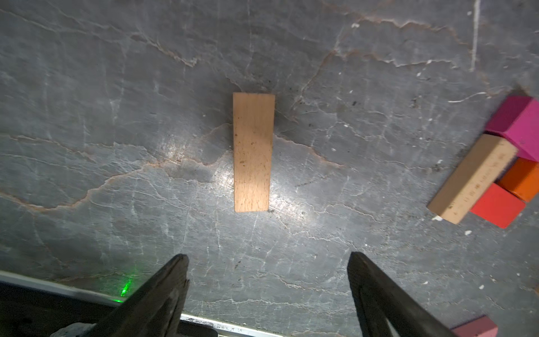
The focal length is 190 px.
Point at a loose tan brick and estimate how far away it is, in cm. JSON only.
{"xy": [253, 152], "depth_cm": 12.0}
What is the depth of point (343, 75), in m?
0.128
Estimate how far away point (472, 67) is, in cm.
14.1
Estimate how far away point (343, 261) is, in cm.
18.8
